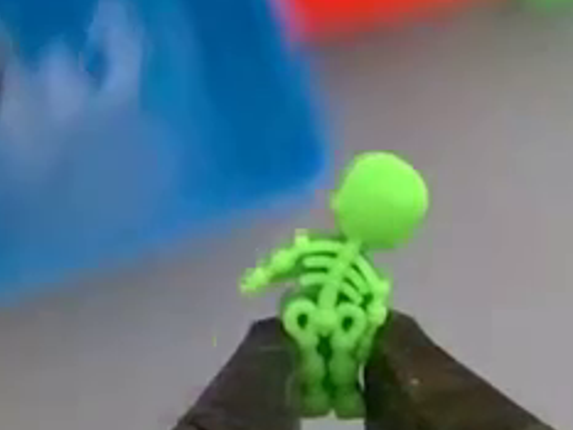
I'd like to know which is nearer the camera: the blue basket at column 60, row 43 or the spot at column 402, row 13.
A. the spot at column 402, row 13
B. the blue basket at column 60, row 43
B. the blue basket at column 60, row 43
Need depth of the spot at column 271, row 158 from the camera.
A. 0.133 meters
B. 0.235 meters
B. 0.235 meters
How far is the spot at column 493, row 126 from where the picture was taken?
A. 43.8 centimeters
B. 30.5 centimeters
B. 30.5 centimeters
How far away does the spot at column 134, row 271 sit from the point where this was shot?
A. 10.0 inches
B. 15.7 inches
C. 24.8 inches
A. 10.0 inches
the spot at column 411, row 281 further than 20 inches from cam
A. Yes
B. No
B. No
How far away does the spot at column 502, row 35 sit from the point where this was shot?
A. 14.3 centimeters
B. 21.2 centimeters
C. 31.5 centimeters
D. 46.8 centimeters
C. 31.5 centimeters
